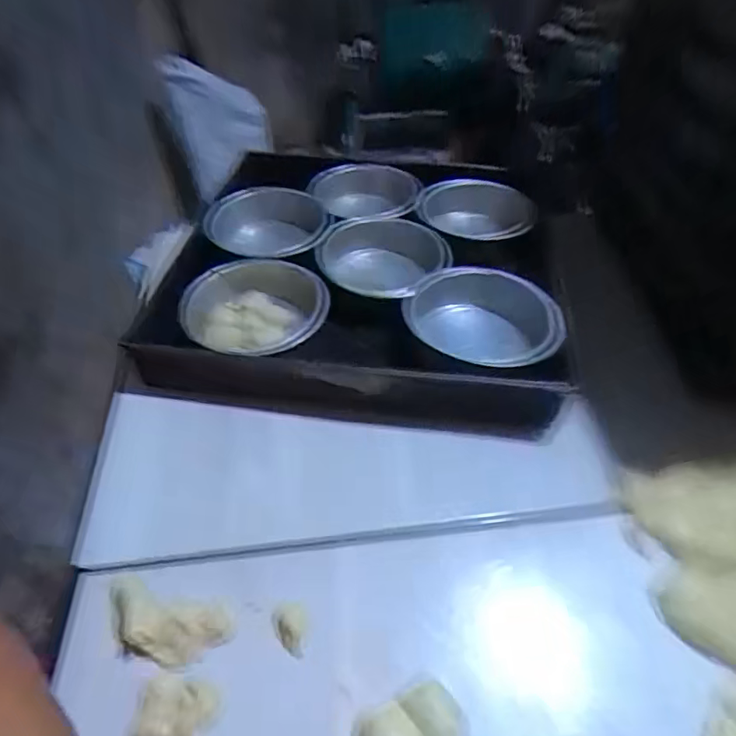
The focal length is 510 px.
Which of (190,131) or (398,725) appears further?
(190,131)

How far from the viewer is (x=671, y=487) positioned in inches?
17.89

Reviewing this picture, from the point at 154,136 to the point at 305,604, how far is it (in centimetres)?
199.5

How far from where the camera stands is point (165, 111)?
181.5 centimetres

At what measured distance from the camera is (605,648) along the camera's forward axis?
0.38m

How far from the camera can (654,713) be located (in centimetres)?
35.4

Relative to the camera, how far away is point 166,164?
78.50 inches

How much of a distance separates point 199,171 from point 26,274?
1003 mm

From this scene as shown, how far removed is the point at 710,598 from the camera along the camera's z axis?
0.40 metres

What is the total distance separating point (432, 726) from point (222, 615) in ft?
0.55

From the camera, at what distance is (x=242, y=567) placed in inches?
16.54

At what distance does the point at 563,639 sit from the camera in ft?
1.28

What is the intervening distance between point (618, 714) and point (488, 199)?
2.118 feet

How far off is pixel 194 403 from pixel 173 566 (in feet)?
0.58

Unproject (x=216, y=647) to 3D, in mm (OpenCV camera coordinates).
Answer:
(-115, 213, 388)

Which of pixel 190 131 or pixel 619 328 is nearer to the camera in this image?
pixel 619 328

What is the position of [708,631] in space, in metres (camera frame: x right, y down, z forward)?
(0.257, 0.199, 0.385)

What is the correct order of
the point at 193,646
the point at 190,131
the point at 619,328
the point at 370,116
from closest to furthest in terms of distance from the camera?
1. the point at 193,646
2. the point at 619,328
3. the point at 190,131
4. the point at 370,116

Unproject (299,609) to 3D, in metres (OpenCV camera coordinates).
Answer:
(-0.053, 0.186, 0.393)

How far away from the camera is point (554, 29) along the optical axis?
5.699 feet

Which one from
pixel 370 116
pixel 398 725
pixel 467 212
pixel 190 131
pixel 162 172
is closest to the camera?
pixel 398 725

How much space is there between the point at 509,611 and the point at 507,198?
1.891 feet

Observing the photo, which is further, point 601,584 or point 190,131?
point 190,131
